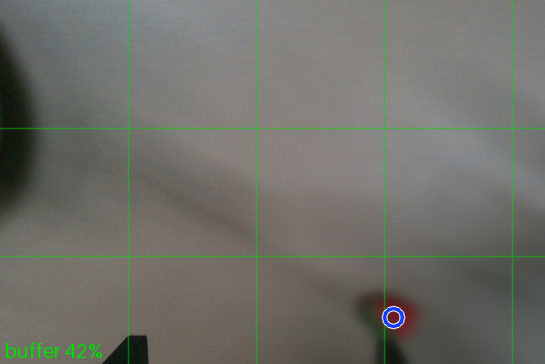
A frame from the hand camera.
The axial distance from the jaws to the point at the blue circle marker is 10 cm.
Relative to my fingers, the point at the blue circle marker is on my right.
